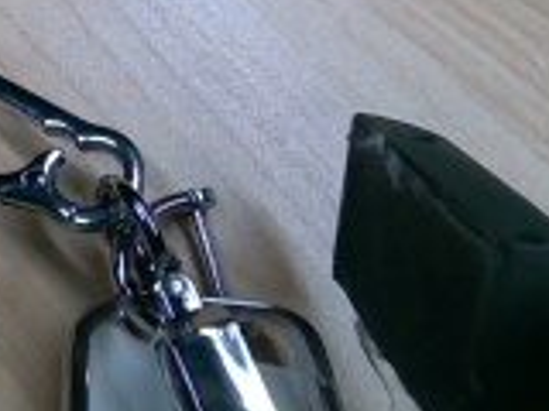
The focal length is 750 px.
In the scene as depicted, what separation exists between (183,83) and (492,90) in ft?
0.174

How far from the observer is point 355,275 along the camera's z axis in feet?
0.336

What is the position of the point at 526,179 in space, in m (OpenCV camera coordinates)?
(0.040, -0.005, 0.135)

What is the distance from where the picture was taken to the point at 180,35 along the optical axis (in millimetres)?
126

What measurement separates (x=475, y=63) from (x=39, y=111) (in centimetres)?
7.5

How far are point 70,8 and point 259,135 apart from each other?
3.9 cm

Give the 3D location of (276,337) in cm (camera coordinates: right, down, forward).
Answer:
(0.0, 1.6, 9.4)

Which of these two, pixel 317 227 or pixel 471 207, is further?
pixel 317 227

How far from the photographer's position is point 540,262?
76 mm

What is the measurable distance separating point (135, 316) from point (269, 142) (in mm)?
45

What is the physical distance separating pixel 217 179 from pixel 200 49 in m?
0.023

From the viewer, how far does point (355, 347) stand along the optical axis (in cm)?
12.1

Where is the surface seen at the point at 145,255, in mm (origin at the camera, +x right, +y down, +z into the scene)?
(-16, 6, 93)

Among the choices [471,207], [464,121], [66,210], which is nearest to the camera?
[471,207]

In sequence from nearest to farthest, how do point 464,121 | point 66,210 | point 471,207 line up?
1. point 471,207
2. point 66,210
3. point 464,121

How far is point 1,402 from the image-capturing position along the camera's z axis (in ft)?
0.351

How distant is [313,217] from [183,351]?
44 mm

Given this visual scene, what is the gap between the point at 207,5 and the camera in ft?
0.422

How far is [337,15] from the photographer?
0.441 ft

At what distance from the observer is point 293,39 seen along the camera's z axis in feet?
0.430

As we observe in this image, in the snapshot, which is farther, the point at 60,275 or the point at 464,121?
the point at 464,121

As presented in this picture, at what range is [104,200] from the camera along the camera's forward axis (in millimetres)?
114

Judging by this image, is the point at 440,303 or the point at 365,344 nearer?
the point at 440,303
